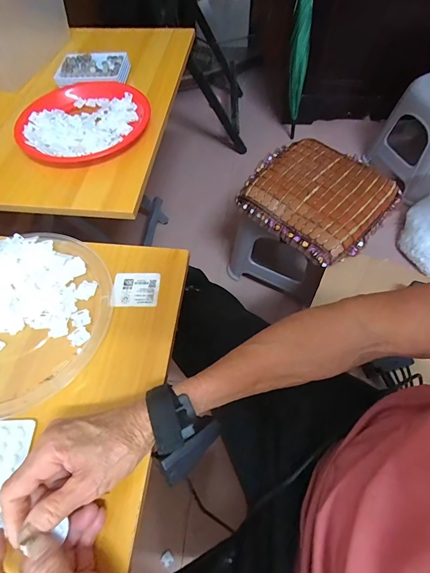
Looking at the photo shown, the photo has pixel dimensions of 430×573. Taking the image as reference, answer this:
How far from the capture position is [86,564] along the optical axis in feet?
0.84

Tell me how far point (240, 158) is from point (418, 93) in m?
0.56

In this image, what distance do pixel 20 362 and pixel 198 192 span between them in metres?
0.84

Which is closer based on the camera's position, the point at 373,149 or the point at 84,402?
the point at 84,402

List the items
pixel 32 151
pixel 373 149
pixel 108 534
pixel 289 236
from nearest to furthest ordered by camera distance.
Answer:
pixel 108 534
pixel 32 151
pixel 289 236
pixel 373 149

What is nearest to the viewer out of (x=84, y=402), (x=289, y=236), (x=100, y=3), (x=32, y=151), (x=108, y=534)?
(x=108, y=534)

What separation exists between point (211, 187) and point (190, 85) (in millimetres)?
423

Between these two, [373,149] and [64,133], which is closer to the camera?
[64,133]

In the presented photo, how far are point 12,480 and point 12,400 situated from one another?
10.8cm

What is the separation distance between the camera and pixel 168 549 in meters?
0.63

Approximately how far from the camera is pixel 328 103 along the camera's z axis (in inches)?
48.43

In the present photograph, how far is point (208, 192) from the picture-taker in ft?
3.55

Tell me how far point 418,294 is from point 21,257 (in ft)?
1.45

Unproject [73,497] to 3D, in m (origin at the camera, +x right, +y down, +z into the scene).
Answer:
(-0.108, 0.161, 0.243)

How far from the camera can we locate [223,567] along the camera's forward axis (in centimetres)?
35.7

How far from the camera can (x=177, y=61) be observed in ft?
2.15

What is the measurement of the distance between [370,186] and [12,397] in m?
0.73

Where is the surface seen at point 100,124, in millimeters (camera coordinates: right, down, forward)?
(-195, -275, 540)

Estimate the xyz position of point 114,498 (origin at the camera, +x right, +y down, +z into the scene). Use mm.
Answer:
(-90, 190, 285)

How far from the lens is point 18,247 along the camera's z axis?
1.348 feet

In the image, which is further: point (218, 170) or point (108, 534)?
point (218, 170)

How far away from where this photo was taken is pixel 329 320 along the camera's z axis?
293 millimetres

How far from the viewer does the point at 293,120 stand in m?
1.23
